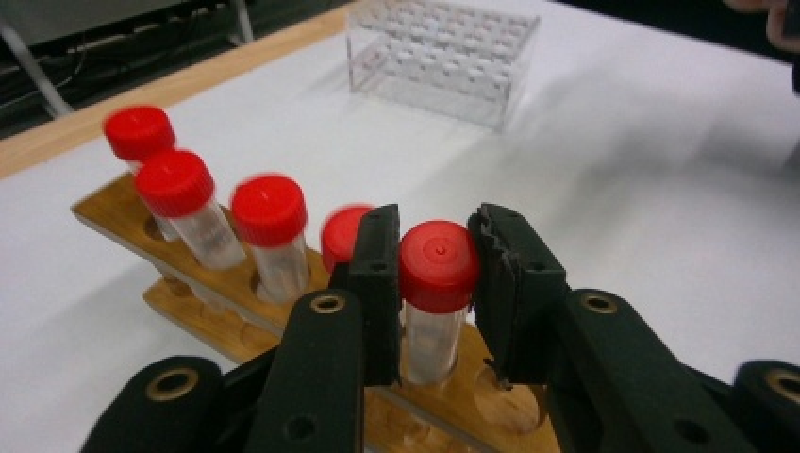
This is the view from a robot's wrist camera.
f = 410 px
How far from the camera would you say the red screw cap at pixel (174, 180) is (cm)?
12.3 cm
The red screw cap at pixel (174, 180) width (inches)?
0.8 in
